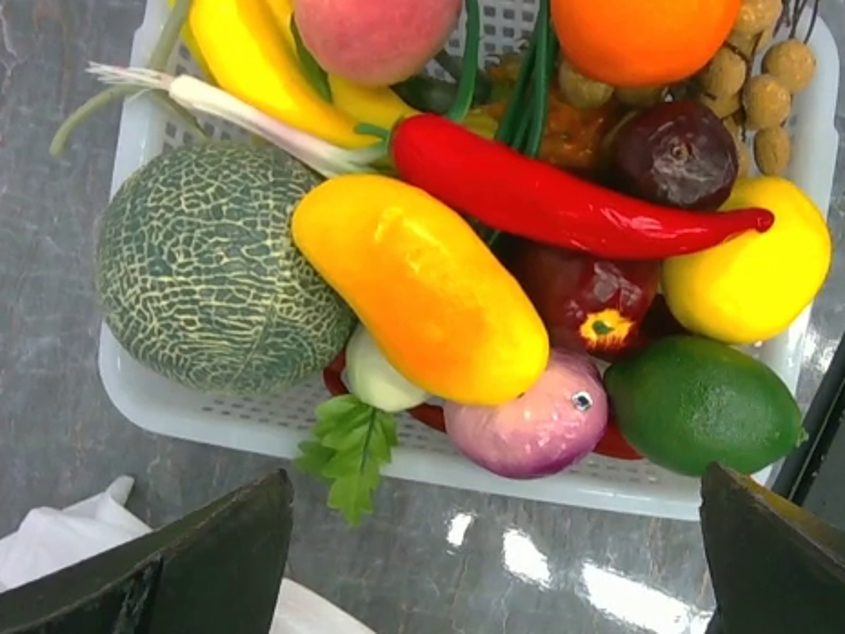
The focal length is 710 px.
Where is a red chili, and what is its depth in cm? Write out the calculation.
Pixel: (524, 197)
Opposite edges: (391, 150), (718, 244)
Apparent size = √((718 - 391)² + (244 - 150)²) = 340 px
True size ≈ 13.9 cm
Distance = focal length · true size / apparent size = 710 · 13.9 / 340 = 29.0 cm
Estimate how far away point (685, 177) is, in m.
0.28
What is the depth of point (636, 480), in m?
0.37
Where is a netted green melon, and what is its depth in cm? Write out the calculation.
Pixel: (209, 297)
Opposite edges: (184, 146), (249, 394)
Apparent size = √((249 - 184)² + (394 - 146)²) = 256 px
True size ≈ 11.1 cm
Distance = focal length · true size / apparent size = 710 · 11.1 / 256 = 30.8 cm
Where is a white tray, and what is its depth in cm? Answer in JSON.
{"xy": [269, 427], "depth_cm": 37.1}
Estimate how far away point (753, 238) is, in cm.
30.3
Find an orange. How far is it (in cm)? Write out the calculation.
Pixel: (642, 20)
Opposite edges: (555, 21), (733, 21)
Apparent size = 733 - 555 = 178 px
True size ≈ 6.9 cm
Distance = focal length · true size / apparent size = 710 · 6.9 / 178 = 27.5 cm
